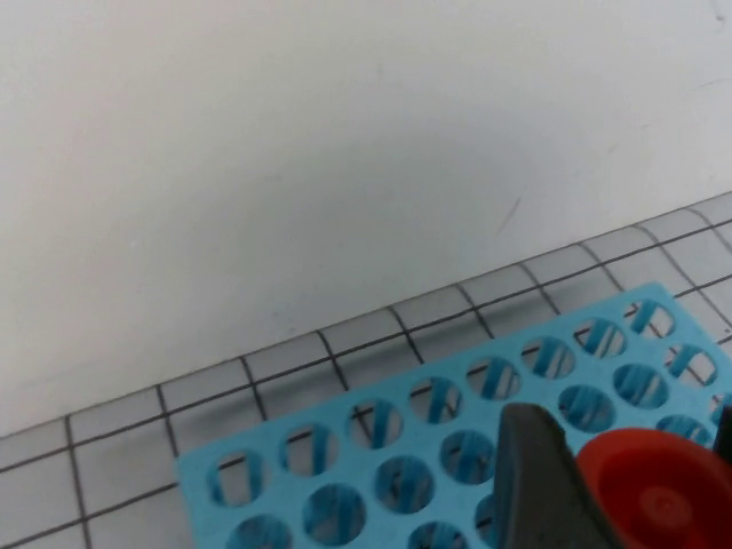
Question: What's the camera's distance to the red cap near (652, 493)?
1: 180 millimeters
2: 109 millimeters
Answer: 2

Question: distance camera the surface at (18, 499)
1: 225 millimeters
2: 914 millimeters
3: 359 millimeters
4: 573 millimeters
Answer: 3

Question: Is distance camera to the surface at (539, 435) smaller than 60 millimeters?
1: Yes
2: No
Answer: 2

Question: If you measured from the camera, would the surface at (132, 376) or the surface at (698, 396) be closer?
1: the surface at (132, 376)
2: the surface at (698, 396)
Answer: 2

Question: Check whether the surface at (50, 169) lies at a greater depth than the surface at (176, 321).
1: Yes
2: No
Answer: 2

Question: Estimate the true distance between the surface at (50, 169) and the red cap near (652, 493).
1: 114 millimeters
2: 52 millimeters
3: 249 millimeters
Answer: 3

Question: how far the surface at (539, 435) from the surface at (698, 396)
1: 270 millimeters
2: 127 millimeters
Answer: 1

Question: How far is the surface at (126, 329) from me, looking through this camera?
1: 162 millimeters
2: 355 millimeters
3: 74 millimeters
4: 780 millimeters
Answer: 2

